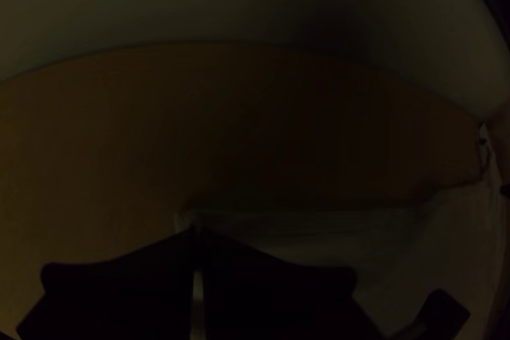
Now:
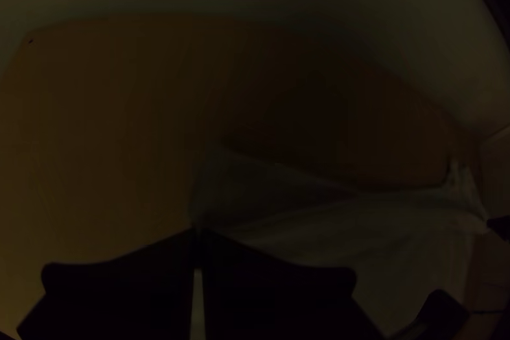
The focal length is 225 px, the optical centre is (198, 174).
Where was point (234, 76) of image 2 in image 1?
[228, 158]
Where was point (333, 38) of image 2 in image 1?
[367, 53]
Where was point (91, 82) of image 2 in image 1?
[34, 181]
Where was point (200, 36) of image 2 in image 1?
[174, 82]
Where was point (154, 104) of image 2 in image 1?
[109, 224]
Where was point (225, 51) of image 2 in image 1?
[214, 107]
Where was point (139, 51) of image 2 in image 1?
[87, 125]
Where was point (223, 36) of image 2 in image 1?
[210, 78]
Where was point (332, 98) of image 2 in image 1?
[378, 164]
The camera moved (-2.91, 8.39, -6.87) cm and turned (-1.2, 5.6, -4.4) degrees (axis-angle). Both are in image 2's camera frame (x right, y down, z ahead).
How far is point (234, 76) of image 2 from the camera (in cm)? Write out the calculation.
In image 1: (228, 158)
Lens distortion: too large to triangulate
Estimated depth: about 20.2 cm
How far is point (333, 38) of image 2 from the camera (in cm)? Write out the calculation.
In image 1: (367, 53)
Lens distortion: too large to triangulate
Estimated depth: about 24.0 cm
